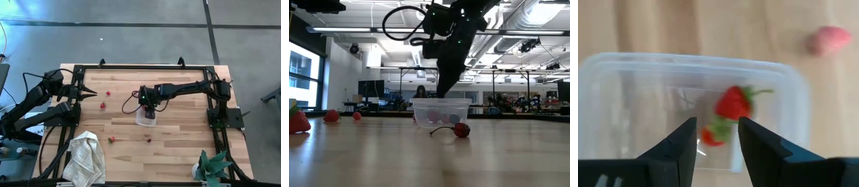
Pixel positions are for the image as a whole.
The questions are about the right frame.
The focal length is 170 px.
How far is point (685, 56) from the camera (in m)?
0.165
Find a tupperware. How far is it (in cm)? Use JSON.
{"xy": [627, 99], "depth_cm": 17.1}
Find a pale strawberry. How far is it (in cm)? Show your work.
Location: (829, 39)
Endpoints: (820, 27), (835, 52)
Size in the image = √((835 − 820)² + (52 − 27)²) = 29 px
Actual size ≈ 2.8 cm
Distance = focal length × actual size ÷ size in the image = 170 × 2.8 ÷ 29 = 16.4 cm
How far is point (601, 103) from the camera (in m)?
0.171
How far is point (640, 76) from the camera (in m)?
0.171
